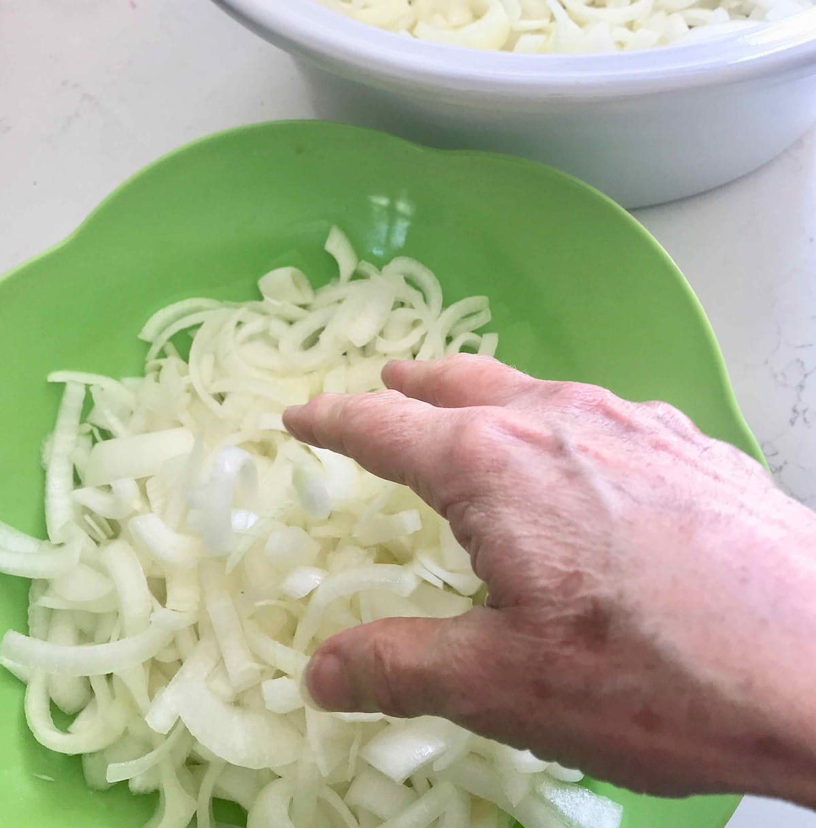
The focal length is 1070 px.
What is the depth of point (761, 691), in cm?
24.2
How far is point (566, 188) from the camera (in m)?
0.384
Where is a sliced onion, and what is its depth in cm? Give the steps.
Pixel: (238, 730)
Endpoints: (179, 705), (296, 758)
Apparent span = √((296 − 179)² + (758 − 705)²) = 128 px
Actual span ≈ 4.1 cm
Depth = focal length × actual span / apparent span = 1070 × 4.1 / 128 = 34.3 cm
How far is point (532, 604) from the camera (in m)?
0.259
